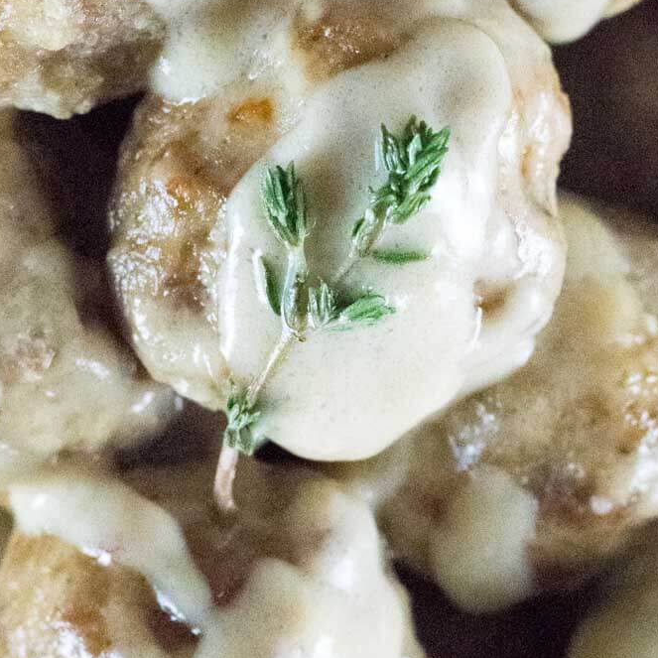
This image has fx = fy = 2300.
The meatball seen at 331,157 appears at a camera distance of 7.5 inches.
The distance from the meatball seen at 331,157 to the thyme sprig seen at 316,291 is 0.4 inches.
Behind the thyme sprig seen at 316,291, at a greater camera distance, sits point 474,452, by 1.2 inches.
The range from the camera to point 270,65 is 7.7 inches.
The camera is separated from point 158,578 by 8.2 inches.
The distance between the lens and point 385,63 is 7.6 inches.
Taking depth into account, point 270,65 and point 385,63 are 0.4 inches apart.
